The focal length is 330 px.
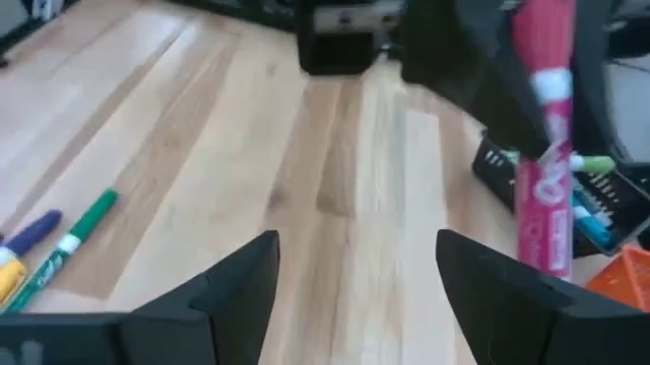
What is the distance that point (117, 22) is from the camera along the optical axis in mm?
424

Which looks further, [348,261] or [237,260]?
[348,261]

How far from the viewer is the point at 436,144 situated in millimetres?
396

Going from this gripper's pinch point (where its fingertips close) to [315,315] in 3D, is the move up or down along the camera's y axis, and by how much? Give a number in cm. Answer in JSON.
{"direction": "down", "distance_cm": 8.2}

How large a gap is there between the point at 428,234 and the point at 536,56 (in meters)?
0.22

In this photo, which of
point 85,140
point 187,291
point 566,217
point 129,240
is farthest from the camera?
point 85,140

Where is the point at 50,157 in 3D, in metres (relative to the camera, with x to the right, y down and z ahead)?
(-0.246, -0.024, 0.291)

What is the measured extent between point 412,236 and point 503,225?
10.5cm

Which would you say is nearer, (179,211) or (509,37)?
(509,37)

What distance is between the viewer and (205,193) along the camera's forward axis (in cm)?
29.9

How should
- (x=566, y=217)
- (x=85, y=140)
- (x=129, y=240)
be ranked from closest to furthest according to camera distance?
(x=566, y=217) → (x=129, y=240) → (x=85, y=140)

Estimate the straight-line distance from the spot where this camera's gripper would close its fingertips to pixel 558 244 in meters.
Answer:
0.07

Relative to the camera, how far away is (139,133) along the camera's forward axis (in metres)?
0.32

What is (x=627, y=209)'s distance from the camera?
0.33 meters

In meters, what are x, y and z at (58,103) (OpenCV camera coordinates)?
(-0.269, -0.081, 0.328)

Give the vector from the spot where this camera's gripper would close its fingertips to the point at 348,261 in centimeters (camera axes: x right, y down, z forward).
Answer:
(0.9, 4.8, 17.6)

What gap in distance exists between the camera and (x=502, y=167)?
0.34m

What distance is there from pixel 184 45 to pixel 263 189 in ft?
0.81

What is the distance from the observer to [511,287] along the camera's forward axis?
0.07 meters

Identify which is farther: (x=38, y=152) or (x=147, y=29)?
(x=147, y=29)

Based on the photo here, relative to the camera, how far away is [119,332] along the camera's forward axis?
0.04 m

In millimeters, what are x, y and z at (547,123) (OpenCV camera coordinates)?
(75, -21, 110)

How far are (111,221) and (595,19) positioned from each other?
1.067ft

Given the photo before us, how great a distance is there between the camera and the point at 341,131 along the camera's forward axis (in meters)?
0.38

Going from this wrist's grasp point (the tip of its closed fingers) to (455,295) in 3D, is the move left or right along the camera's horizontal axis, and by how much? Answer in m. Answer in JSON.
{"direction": "right", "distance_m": 0.026}

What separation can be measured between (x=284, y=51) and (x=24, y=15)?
1.024ft

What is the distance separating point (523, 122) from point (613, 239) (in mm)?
268
